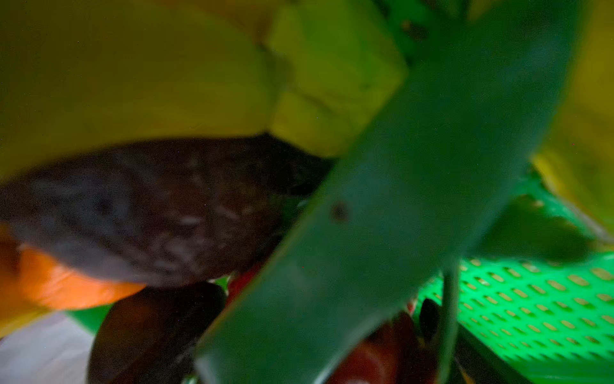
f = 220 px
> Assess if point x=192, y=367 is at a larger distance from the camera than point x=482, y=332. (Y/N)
N
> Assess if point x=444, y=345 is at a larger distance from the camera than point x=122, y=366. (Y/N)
N
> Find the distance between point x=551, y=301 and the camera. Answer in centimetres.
9.0 centimetres
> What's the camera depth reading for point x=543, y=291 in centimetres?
8.8 centimetres
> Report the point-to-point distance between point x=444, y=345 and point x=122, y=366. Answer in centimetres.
12.0 centimetres
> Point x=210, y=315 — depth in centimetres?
9.6 centimetres
